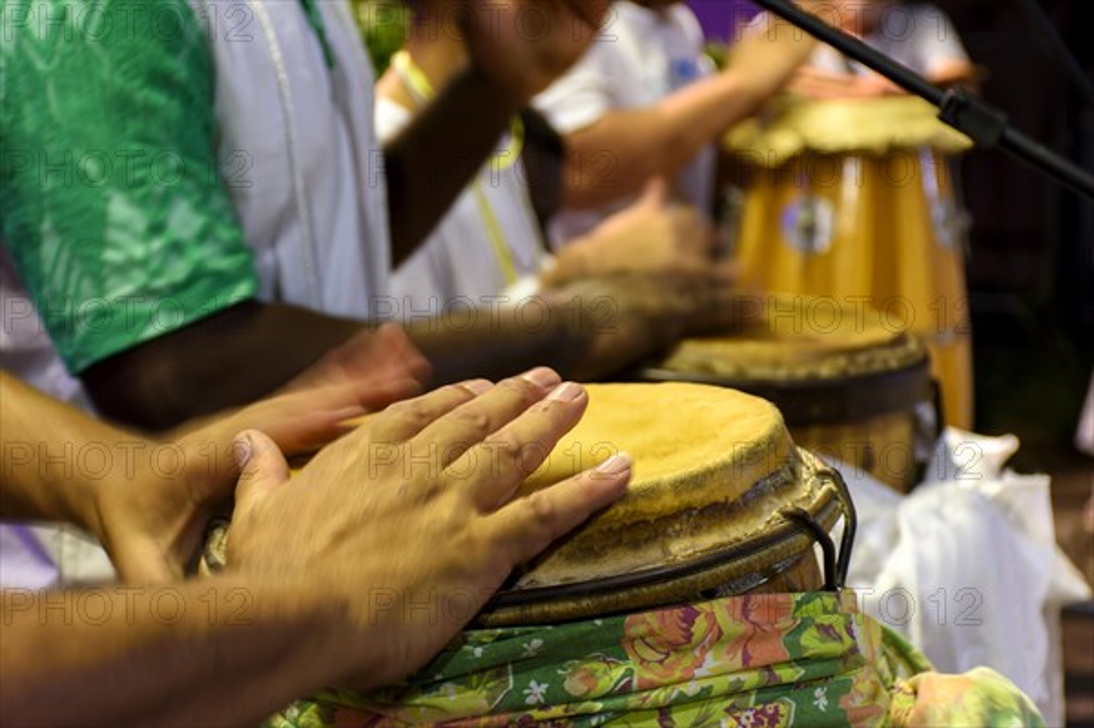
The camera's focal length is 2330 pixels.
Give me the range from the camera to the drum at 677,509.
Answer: around 958 mm
